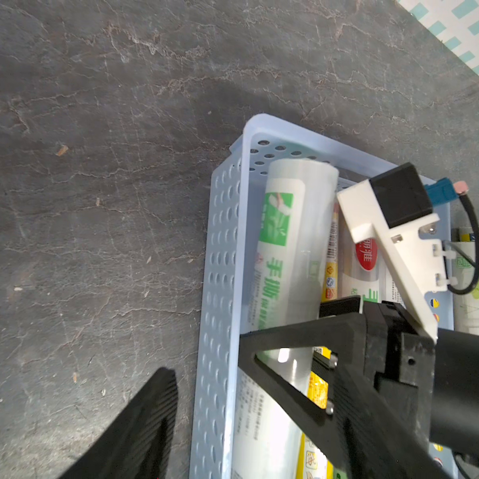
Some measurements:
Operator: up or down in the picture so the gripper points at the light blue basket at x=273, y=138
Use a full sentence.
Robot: In the camera picture, the vertical way to aim at the light blue basket at x=273, y=138 is up.
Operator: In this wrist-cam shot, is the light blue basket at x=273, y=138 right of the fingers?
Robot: Yes.
